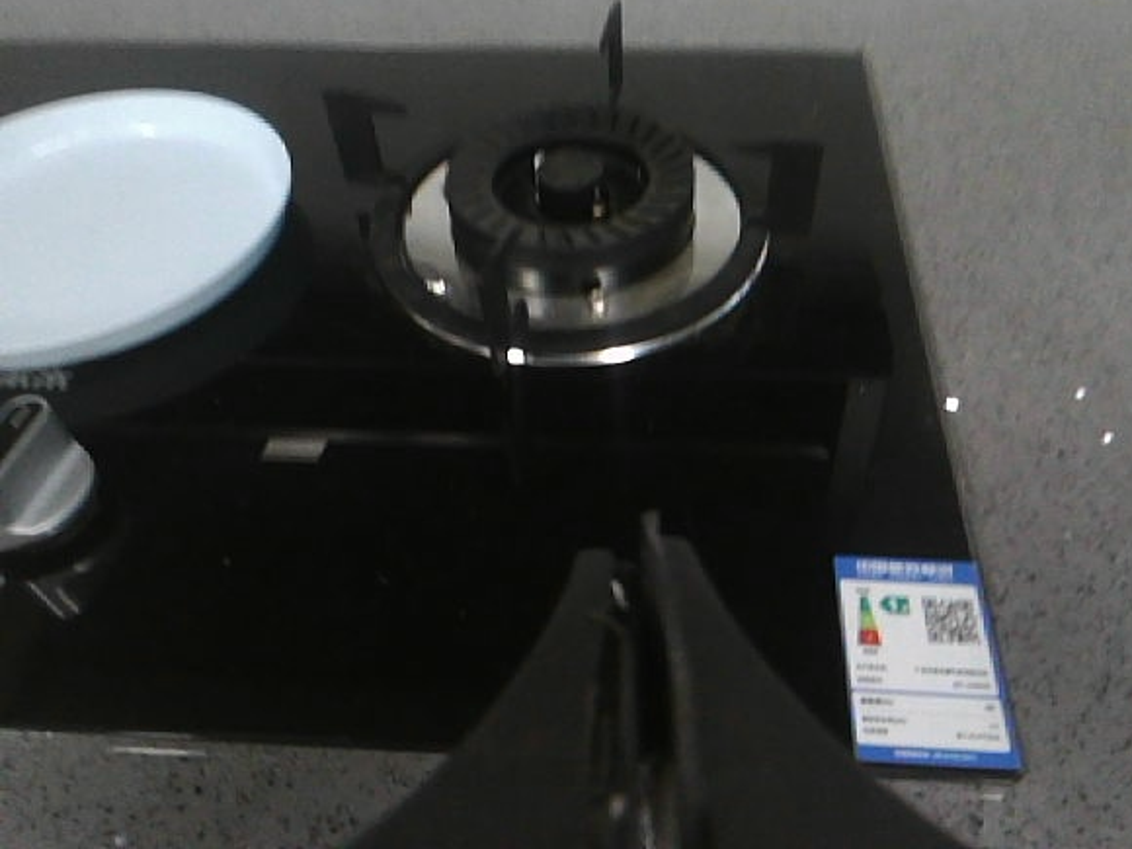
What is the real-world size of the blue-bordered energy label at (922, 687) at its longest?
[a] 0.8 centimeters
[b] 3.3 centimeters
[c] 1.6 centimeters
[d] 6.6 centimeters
[d]
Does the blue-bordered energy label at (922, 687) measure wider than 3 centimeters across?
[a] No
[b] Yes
[b]
